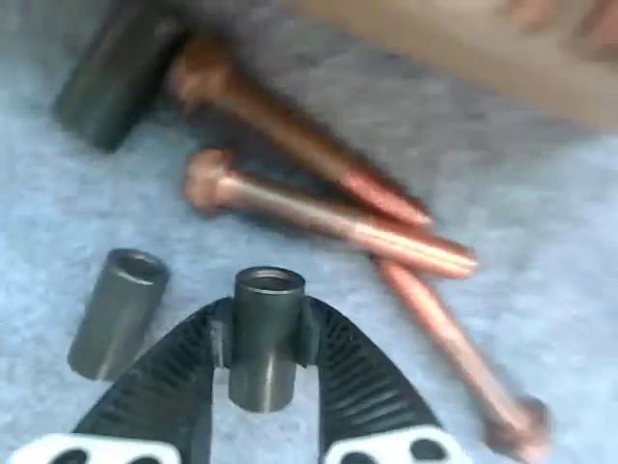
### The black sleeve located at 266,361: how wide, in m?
0.026 m

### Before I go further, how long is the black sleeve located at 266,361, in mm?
38 mm

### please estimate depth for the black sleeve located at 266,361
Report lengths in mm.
112 mm

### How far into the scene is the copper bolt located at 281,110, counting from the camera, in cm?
10.9 cm

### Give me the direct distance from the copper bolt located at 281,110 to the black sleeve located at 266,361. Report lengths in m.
0.063 m

